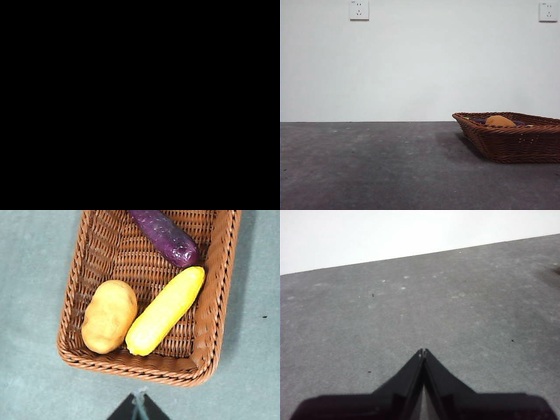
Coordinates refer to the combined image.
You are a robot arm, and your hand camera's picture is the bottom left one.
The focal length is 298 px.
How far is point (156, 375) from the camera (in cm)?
32.8
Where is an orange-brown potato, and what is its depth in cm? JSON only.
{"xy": [109, 316], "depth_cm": 34.7}
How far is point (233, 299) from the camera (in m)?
0.388
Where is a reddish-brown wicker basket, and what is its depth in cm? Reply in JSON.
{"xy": [221, 283], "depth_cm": 33.1}
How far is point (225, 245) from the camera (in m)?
0.340
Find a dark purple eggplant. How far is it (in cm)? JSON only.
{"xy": [157, 225], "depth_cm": 37.0}
